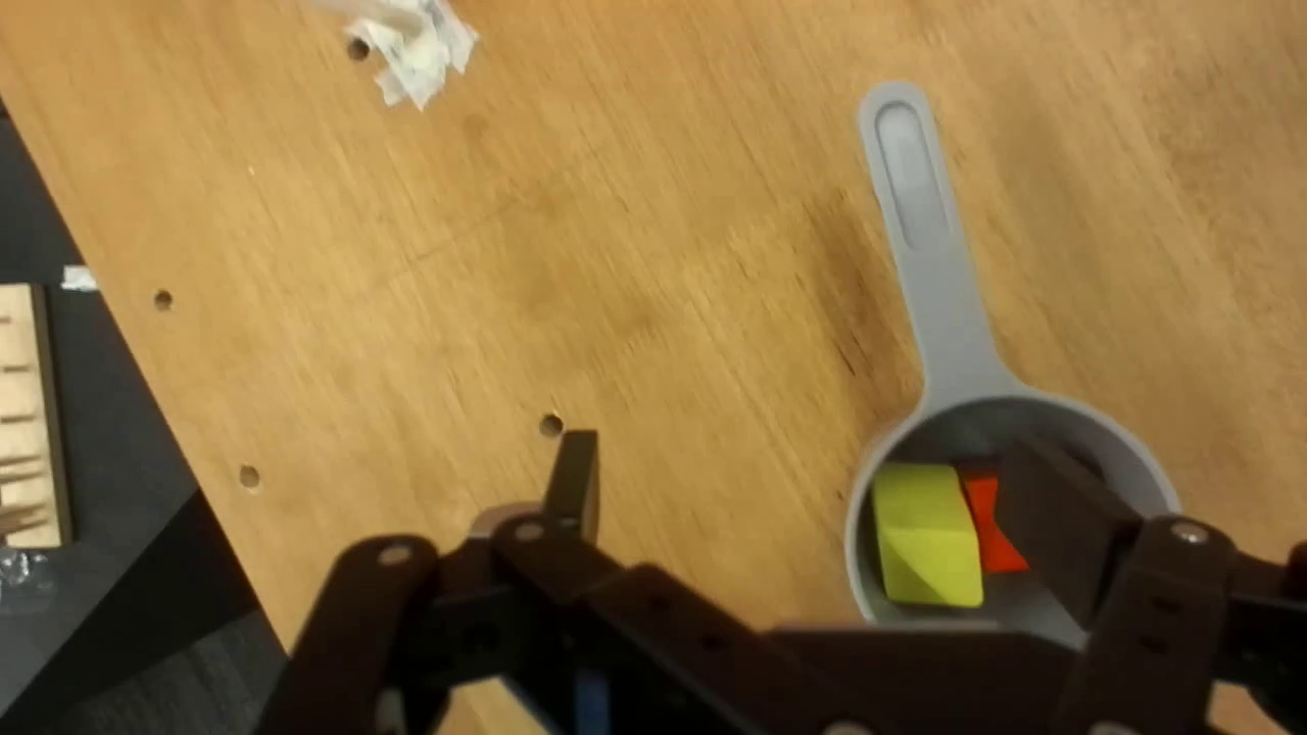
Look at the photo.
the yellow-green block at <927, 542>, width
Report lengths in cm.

about 2.6 cm

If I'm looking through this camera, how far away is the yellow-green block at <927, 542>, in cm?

about 21.3 cm

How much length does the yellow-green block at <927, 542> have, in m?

about 0.043 m

